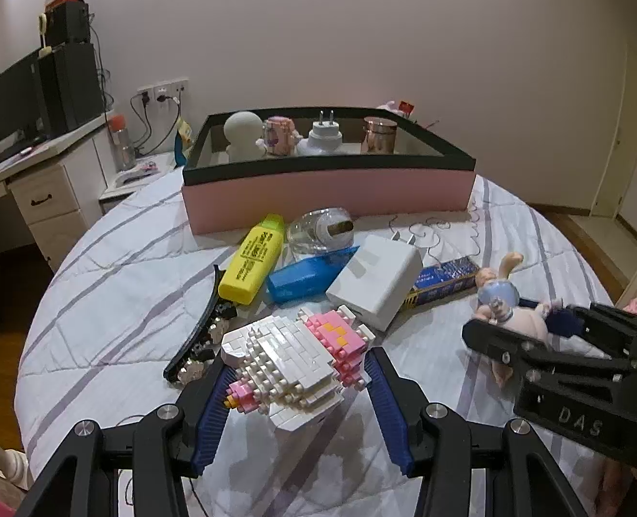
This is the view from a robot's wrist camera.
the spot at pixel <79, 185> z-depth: 77.5 centimetres
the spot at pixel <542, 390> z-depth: 7.7 centimetres
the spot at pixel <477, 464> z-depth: 6.0 centimetres
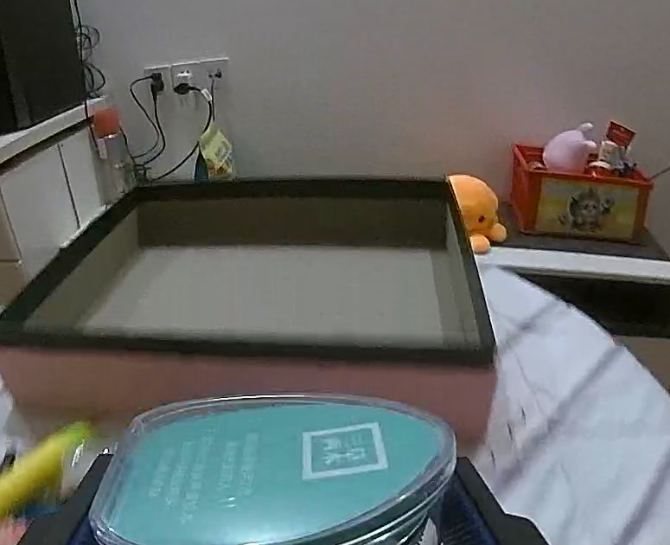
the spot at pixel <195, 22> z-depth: 125.5 centimetres
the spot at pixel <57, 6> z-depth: 112.5 centimetres
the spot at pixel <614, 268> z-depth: 104.3 centimetres
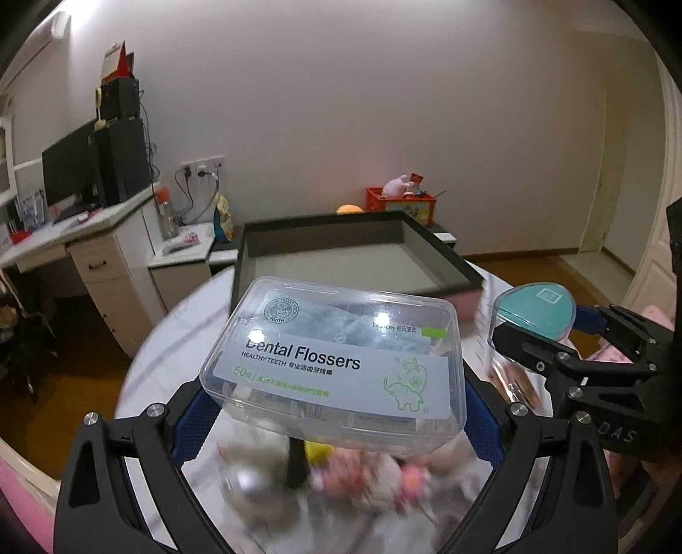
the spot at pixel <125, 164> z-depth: 77.7 centimetres
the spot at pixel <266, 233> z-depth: 40.4 centimetres
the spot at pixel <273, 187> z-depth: 126.0 centimetres
